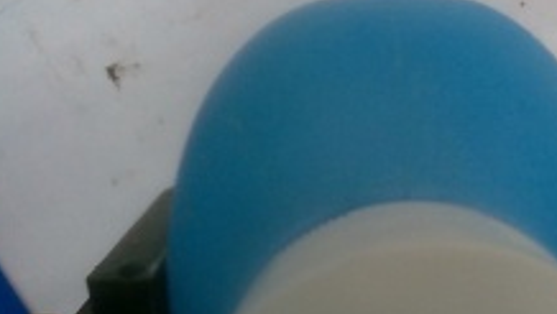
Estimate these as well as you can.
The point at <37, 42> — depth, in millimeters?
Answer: 226 millimeters or so.
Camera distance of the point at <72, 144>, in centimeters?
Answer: I'd estimate 23.1 centimeters.
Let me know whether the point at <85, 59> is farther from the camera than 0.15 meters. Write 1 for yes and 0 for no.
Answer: 1
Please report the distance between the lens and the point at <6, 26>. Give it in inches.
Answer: It's 8.9 inches away.
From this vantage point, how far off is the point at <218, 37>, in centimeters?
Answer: It's 21.7 centimeters away.
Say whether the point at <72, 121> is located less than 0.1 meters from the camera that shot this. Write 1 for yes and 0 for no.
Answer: 0
